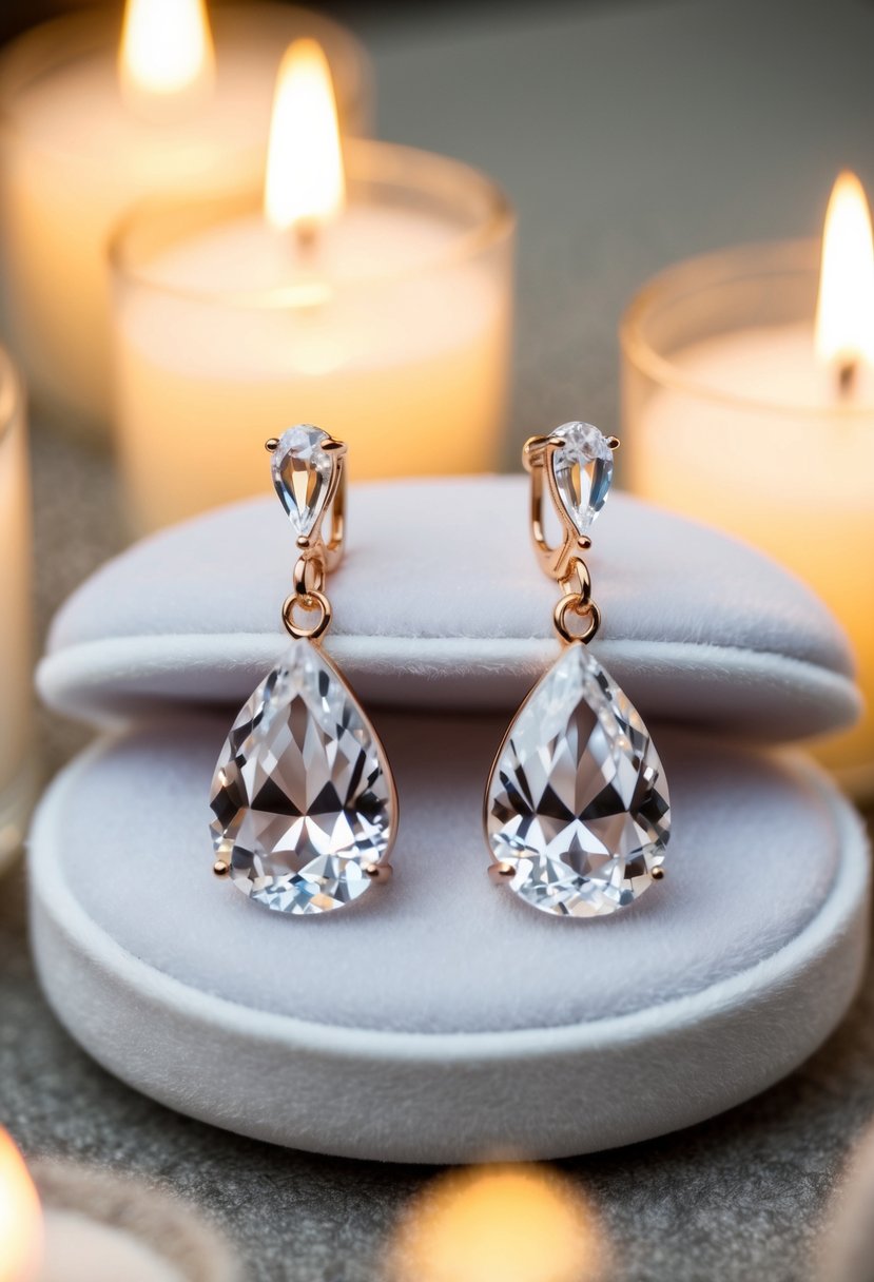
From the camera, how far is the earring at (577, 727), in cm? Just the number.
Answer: 23.8
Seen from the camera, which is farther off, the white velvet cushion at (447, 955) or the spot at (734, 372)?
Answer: spot at (734, 372)
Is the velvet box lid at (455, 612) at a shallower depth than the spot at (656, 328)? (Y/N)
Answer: Y.
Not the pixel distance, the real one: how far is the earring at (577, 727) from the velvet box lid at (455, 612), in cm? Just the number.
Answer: 1.6
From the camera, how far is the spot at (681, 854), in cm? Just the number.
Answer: 25.1
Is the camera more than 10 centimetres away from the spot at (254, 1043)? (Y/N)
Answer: Y.
